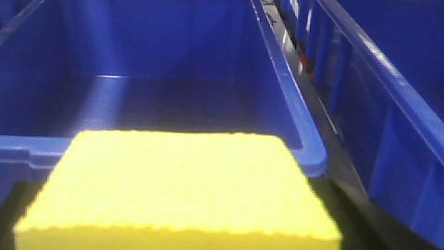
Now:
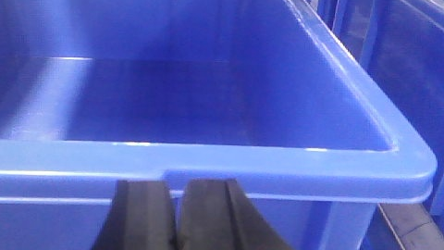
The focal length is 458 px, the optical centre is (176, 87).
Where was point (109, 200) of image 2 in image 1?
hidden
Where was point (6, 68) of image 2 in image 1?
[65, 84]
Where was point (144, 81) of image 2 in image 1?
[169, 96]
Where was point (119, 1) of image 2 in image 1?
[150, 34]
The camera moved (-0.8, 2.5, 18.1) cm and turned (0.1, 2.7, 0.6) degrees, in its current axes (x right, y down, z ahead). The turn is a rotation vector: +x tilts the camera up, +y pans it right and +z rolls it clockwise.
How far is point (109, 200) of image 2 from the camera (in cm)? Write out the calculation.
In image 1: hidden, so can't triangulate
Estimated depth ≈ 18.6 cm
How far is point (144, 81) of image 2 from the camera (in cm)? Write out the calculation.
In image 1: (169, 96)
Lens distortion: small
With the camera's turn undone = (169, 96) rotated by (-0.1, -2.7, -0.6) degrees = (147, 97)
Shift in y = 97 - 81 = 16 px
Pixels from centre = 97 - 87 = 10 px
Depth = (focal length × move down - pixels from centre × move ahead) / shift = (458 × 2.5 - 10 × 18.1) / 16 = (1145 - 181) / 16 = 964 / 16 = 60.2 cm
